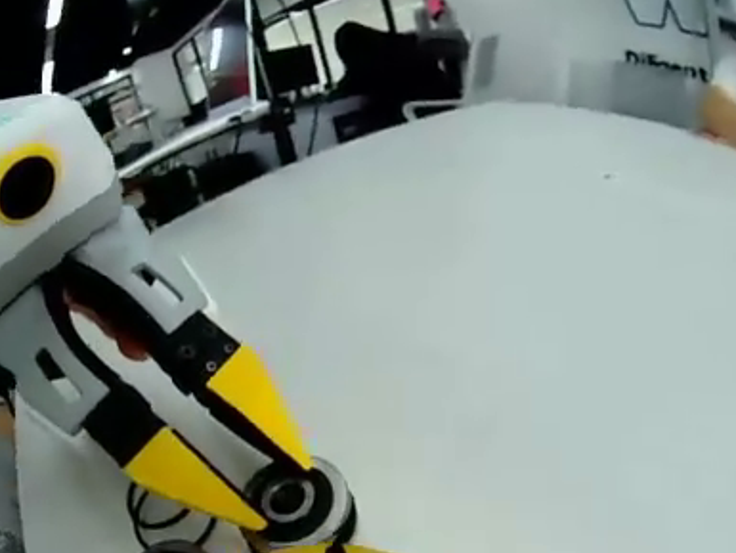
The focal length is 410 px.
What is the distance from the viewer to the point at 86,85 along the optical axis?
3.508 metres

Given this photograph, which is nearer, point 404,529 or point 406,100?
point 404,529

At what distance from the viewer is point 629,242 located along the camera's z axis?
271 millimetres

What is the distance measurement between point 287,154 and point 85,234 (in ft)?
2.283

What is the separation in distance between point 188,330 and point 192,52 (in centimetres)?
514.4

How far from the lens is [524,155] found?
1.649 ft

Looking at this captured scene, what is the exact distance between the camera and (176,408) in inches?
7.75

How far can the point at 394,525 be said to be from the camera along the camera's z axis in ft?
0.409

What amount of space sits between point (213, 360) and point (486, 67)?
2.071m

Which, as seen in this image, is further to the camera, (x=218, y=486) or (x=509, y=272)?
(x=509, y=272)

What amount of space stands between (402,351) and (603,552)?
5.44 inches

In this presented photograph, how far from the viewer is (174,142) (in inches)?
22.25

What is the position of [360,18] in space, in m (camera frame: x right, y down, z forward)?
(-0.021, -2.453, 3.257)

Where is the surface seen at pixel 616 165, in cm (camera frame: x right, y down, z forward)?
(32.4, -15.8, 44.7)

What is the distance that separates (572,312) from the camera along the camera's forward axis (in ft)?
0.692

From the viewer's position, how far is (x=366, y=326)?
0.233 meters

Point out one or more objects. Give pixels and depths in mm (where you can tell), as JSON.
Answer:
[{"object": "rubber rings", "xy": [146, 513]}, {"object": "metal wheel", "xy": [301, 506], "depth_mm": 119}]

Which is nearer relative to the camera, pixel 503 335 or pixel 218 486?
pixel 218 486
